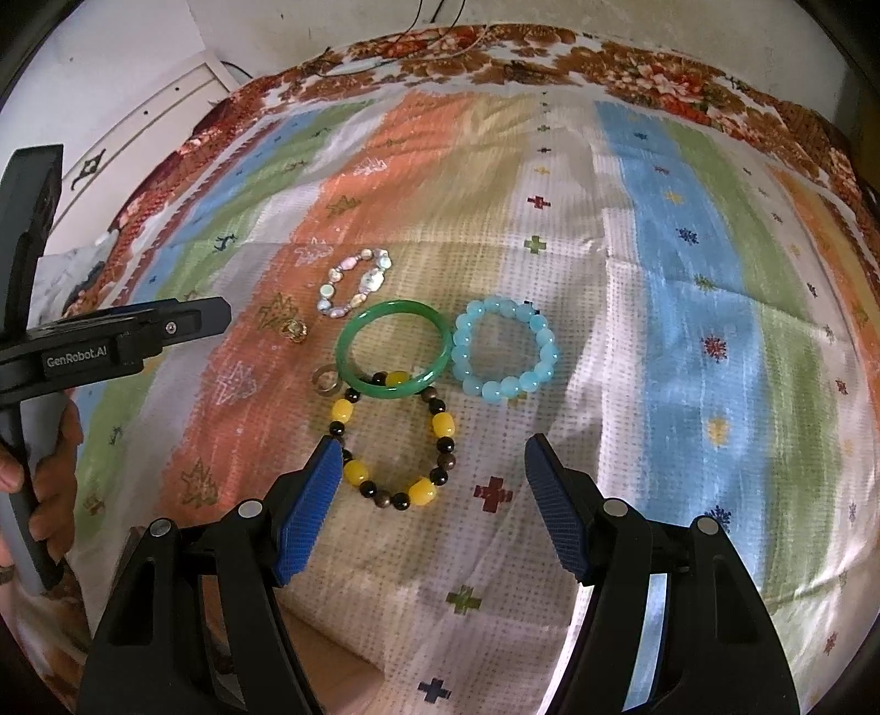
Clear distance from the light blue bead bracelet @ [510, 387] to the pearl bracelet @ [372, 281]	6.7 centimeters
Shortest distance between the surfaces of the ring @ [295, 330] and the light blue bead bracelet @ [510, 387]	11.0 centimeters
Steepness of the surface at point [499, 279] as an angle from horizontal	0 degrees
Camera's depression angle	61 degrees
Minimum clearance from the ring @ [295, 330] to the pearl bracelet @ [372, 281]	1.5 centimeters
